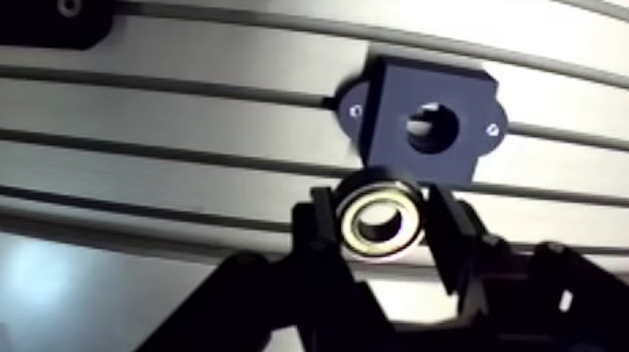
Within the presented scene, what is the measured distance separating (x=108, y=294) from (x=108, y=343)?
0.061 m

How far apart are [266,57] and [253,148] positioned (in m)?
0.064

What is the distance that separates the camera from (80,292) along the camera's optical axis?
1.290 feet

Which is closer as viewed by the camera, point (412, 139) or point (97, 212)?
point (412, 139)

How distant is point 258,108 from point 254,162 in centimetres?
4.3

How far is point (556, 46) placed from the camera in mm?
325

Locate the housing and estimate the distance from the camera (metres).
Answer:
[393, 98], 0.314 metres

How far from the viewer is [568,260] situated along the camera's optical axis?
12.7cm

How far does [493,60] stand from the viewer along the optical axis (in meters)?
0.332

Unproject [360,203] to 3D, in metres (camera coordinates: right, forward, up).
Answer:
(0.015, 0.175, -0.009)

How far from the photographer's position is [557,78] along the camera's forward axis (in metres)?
0.336

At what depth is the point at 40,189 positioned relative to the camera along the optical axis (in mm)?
362

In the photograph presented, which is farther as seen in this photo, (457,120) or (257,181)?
(257,181)

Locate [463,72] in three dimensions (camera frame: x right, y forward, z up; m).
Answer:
(0.095, 0.316, 0.064)

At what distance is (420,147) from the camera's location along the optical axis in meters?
0.336

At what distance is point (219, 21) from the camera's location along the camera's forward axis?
31.4 cm

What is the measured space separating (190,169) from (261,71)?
87 mm

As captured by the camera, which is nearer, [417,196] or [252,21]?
[417,196]
